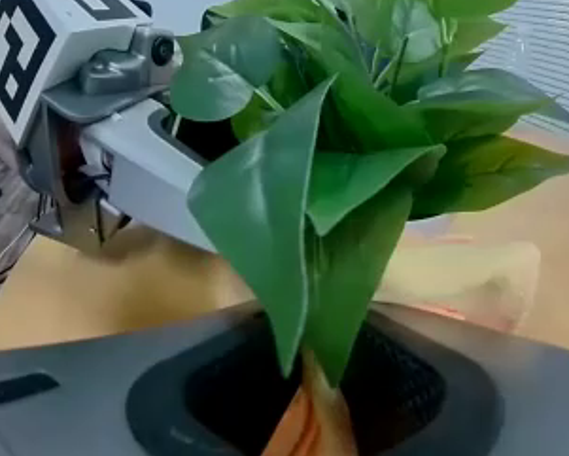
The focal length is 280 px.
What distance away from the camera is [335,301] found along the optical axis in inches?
3.50

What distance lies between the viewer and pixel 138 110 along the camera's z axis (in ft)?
0.418

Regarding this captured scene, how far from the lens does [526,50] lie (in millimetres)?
383

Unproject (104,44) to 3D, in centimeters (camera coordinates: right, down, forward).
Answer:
(-9.6, -8.7, 11.6)

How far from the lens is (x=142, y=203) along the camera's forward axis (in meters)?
0.116

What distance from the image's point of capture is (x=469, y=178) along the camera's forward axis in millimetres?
98

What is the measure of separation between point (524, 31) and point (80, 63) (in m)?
0.708

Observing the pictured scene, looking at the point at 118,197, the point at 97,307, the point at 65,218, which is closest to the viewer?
the point at 118,197

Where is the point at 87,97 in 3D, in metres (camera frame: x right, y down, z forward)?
(-0.094, -0.055, 0.113)

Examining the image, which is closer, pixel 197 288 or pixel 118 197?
pixel 118 197

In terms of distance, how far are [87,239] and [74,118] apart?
8.7 cm

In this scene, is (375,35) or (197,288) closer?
(375,35)

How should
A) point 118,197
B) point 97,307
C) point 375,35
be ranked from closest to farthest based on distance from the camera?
point 375,35, point 118,197, point 97,307

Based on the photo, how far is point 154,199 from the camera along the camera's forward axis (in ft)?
0.367

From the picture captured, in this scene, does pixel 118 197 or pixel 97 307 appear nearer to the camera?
pixel 118 197

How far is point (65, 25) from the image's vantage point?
87 millimetres

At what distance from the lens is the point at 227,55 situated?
0.103 m

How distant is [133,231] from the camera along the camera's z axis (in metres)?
0.255

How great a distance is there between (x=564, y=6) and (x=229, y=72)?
100.8 centimetres

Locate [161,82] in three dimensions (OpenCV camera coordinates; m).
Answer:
(-0.079, -0.085, 0.156)

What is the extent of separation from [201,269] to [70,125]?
13.7cm

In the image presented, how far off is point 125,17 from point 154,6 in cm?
253.0

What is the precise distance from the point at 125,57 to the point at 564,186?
0.516 m
